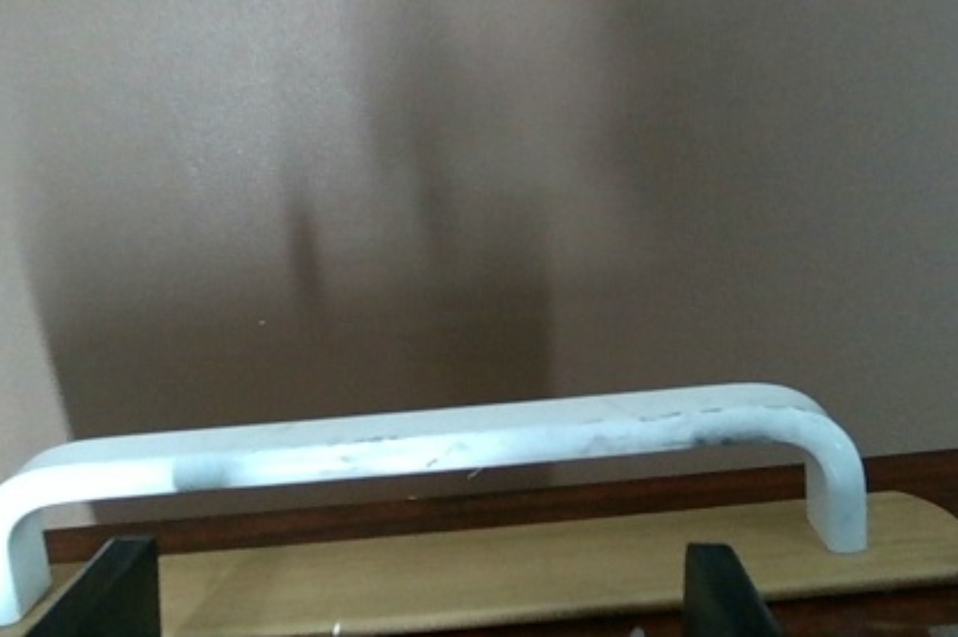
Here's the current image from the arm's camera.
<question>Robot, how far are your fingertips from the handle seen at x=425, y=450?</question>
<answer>About 0.021m.</answer>
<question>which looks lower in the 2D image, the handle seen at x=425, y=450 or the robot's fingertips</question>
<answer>The robot's fingertips.</answer>
